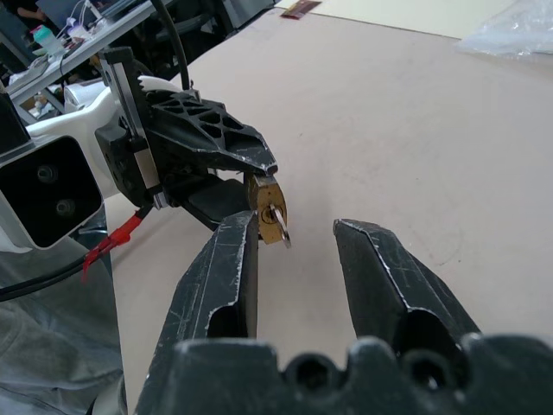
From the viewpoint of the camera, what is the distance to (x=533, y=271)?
167 millimetres

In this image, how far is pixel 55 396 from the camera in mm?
590

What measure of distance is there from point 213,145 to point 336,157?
0.175 meters

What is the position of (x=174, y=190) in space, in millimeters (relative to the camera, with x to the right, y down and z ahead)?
(-50, -9, 175)

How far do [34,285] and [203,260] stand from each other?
254 millimetres

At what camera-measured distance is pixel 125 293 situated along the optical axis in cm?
28.3

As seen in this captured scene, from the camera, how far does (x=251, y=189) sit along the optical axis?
0.407 ft

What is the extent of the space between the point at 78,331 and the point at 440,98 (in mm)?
788

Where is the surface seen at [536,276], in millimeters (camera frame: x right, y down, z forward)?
(130, 34, 165)

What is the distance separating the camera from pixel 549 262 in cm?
16.7

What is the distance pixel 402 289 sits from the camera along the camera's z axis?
0.215 ft

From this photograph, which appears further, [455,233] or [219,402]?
[455,233]

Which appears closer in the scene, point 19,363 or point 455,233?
point 455,233

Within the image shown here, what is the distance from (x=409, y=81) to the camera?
320 mm

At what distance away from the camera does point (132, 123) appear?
15.4cm

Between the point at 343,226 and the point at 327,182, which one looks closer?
the point at 343,226

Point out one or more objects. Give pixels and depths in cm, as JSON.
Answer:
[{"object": "padlock", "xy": [266, 212], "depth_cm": 12.6}, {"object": "small silvery key", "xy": [281, 225], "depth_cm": 12.8}]

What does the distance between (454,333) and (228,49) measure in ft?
2.155
